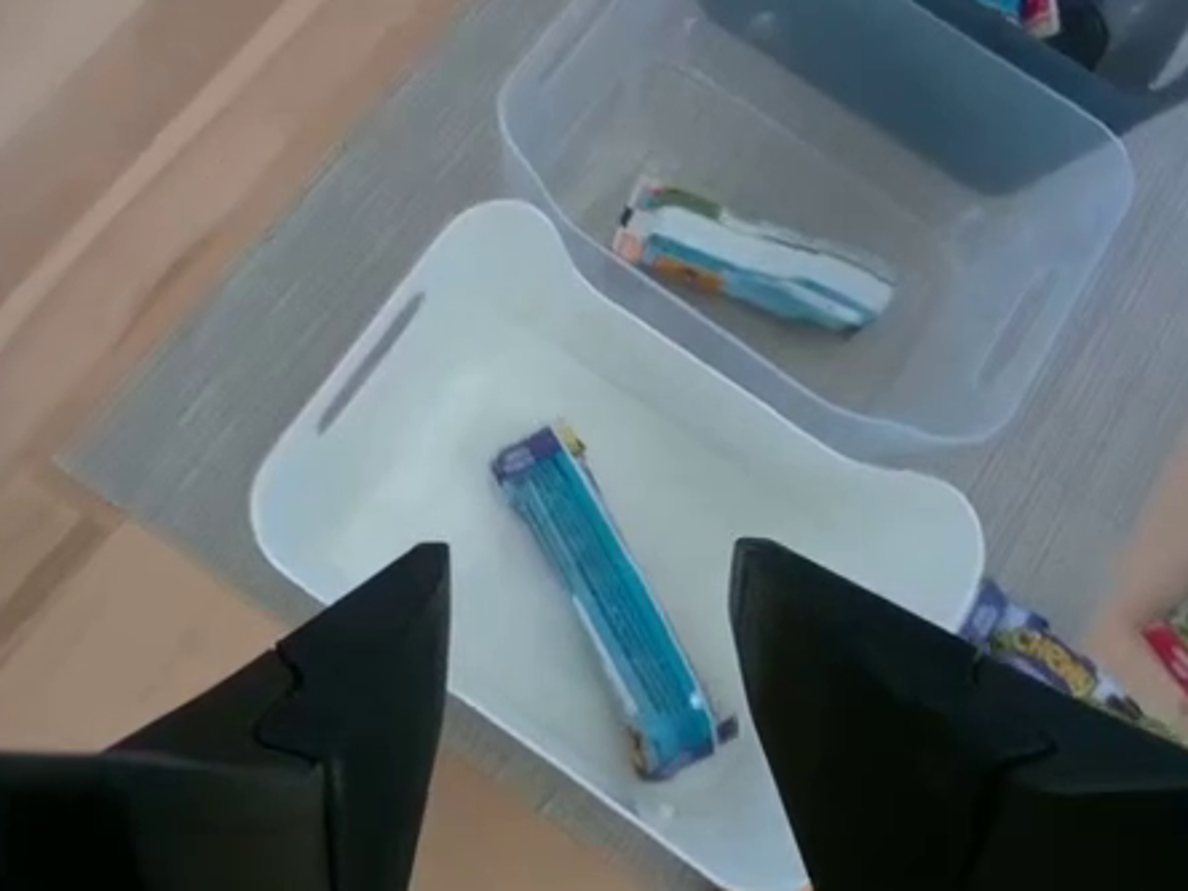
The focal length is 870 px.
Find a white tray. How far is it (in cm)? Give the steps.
Position in the image: (496, 351)
Edge pixels: (498, 725), (727, 382)
Apparent size = √((727 − 498)² + (725 − 382)²) = 412 px
Actual size ≈ 15.0 cm
Distance = focal length × actual size ÷ apparent size = 870 × 15.0 ÷ 412 = 31.7 cm
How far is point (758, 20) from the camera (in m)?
0.38
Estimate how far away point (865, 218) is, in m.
0.39
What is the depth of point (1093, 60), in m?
0.41
